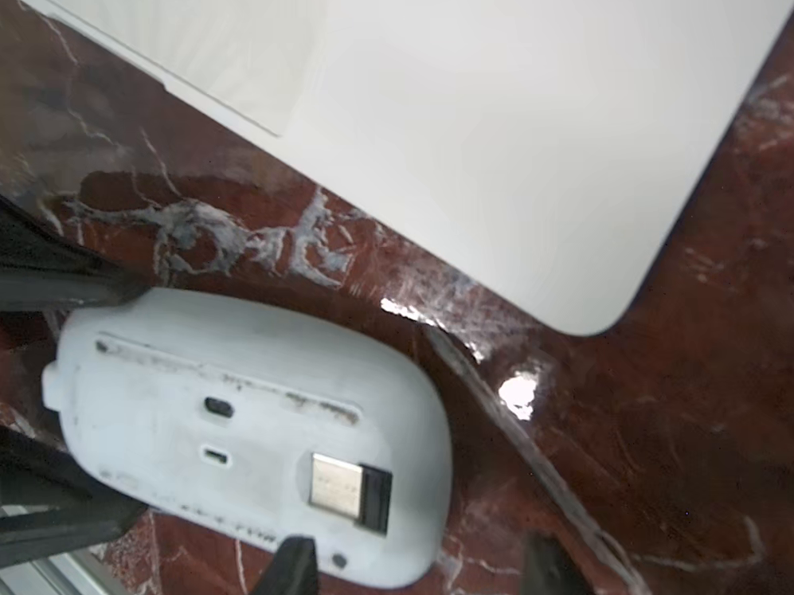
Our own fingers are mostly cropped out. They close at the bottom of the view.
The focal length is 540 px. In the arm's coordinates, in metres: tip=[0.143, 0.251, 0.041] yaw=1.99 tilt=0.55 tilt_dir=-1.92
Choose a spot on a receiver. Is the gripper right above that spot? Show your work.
Receiver: at (349, 493)
Where the gripper would land: (481, 475)
Gap right in the image ≈ -0.022 m
Gap up in the image ≈ 0.002 m
Image right, in the arm's axes = (cos(yaw), sin(yaw)) = (cos(1.99), sin(1.99)) = (-0.407, 0.913)
Image up, in the arm's axes = (-sin(yaw), cos(yaw)) = (-0.913, -0.407)
Move = gap right × image right + gap up × image up = -0.022 × (-0.407, 0.913) + 0.002 × (-0.913, -0.407) = (0.007, -0.021) m
Target = tip + move = (0.143, 0.251) + (0.007, -0.021) = (0.150, 0.230) m
Distance to move = √(0.007² + (-0.021)²) = 0.022 m
Lined up (within 0.02 m)? 0.022 ≥ 0.02, so no
